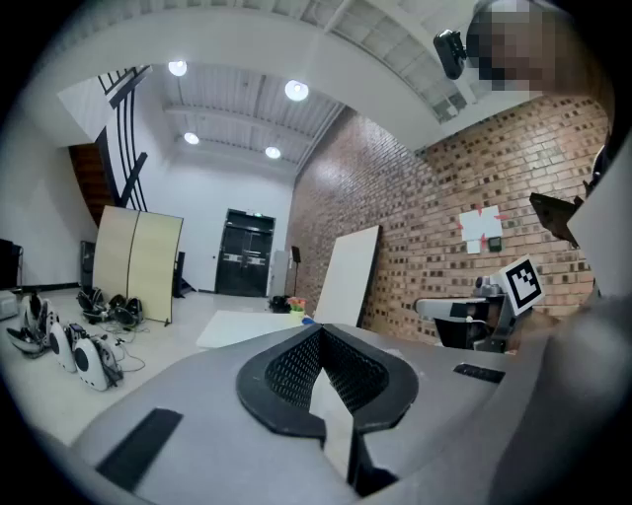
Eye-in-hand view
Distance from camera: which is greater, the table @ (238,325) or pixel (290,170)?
pixel (290,170)
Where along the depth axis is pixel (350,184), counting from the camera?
~2.38 m
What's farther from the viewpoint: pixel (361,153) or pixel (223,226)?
pixel (223,226)
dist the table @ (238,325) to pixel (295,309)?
~0.49 m
